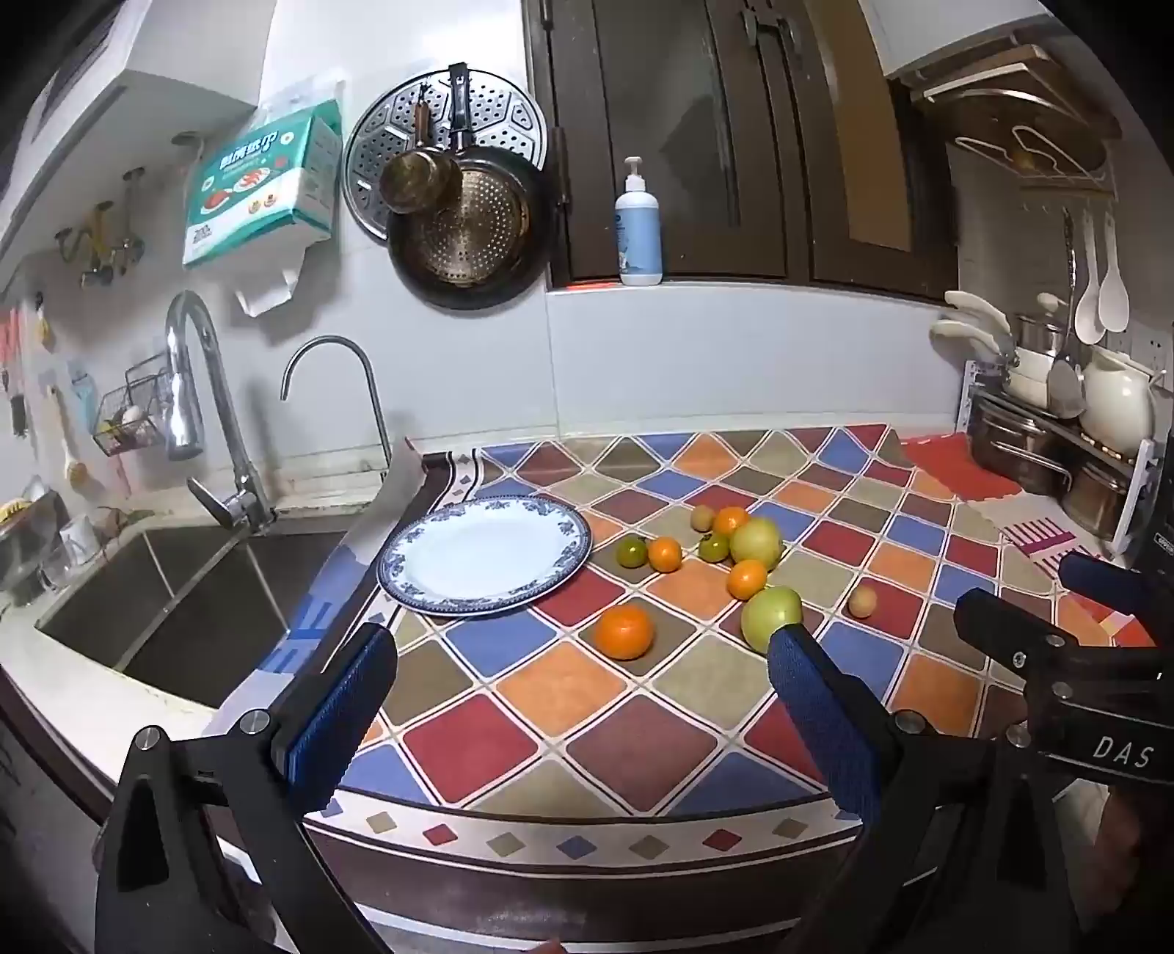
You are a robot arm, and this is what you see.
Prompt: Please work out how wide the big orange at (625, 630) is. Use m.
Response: 0.044 m

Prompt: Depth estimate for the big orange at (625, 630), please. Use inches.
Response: 12.1 in

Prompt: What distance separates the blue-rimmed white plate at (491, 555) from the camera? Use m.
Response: 0.453 m

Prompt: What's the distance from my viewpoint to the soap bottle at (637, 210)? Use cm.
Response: 50.5 cm

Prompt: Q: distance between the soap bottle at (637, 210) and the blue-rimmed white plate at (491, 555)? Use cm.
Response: 47.3 cm

